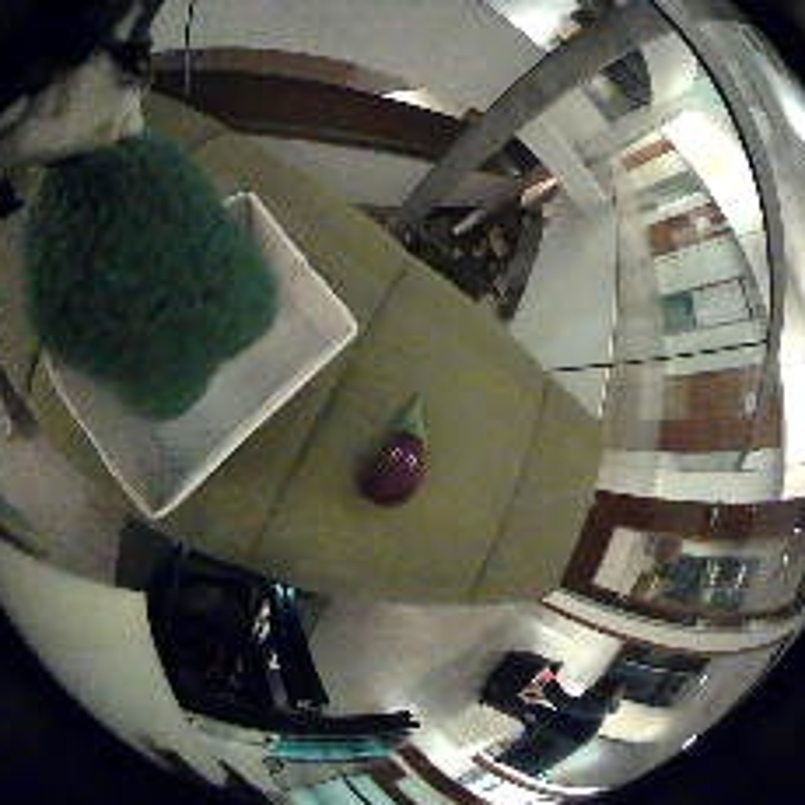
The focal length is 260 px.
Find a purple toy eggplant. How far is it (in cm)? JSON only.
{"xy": [393, 477], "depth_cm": 39.9}
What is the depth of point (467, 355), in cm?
62.0
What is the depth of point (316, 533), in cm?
40.6
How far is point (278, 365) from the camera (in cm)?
40.2
